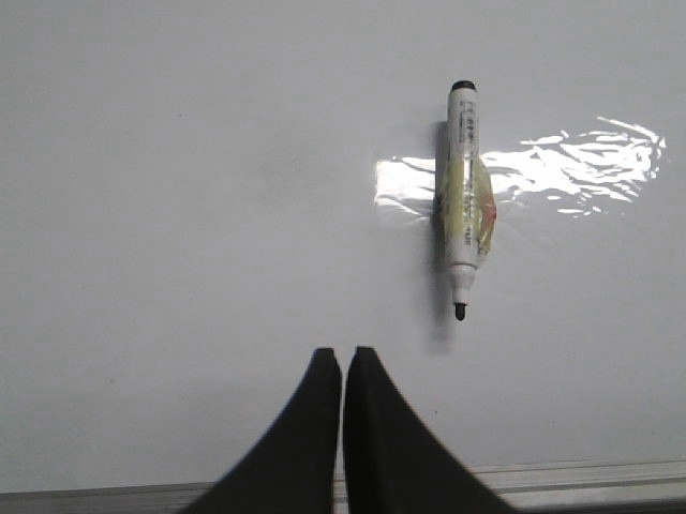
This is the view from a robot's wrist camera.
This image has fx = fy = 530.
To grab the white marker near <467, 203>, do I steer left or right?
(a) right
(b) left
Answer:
(a)
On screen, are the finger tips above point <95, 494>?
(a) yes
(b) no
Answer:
(a)
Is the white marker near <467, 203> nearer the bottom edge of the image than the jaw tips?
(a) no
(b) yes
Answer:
(a)
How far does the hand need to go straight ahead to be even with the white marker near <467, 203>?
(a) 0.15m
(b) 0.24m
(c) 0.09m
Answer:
(a)
